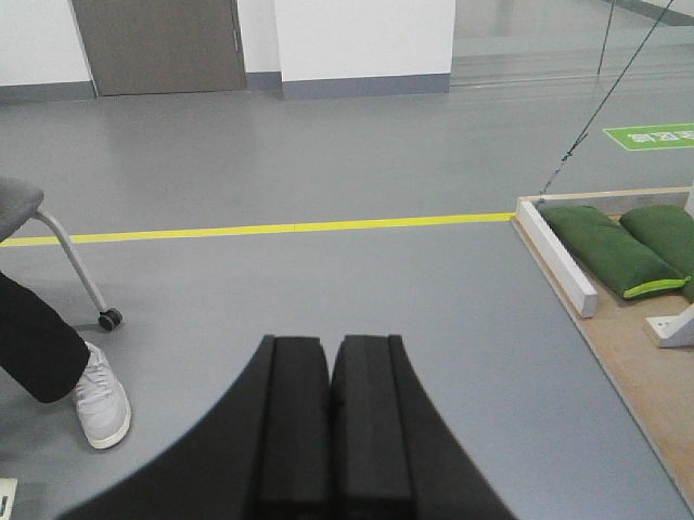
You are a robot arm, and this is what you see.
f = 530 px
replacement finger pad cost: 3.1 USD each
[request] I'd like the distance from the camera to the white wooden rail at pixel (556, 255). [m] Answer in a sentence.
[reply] The estimated depth of the white wooden rail at pixel (556, 255) from the camera is 1.53 m.
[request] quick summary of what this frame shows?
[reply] A dark two-fingered gripper points out over a grey floor with a yellow line, with someone's leg and white shoe at left and green cushions on a wooden platform at right.
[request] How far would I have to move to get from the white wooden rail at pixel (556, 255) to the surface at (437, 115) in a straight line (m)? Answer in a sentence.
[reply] Measured in 3D, the distance from the white wooden rail at pixel (556, 255) to the surface at (437, 115) is 1.42 m.
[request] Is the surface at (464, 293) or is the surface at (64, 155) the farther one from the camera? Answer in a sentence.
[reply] For the surface at (464, 293) versus the surface at (64, 155), the deeper object is the surface at (64, 155).
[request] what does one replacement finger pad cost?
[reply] One replacement finger pad costs 3.1 USD.
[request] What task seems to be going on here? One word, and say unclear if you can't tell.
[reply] Unclear
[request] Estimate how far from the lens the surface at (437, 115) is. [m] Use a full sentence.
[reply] The distance from the camera to the surface at (437, 115) comes out to 2.77 m.
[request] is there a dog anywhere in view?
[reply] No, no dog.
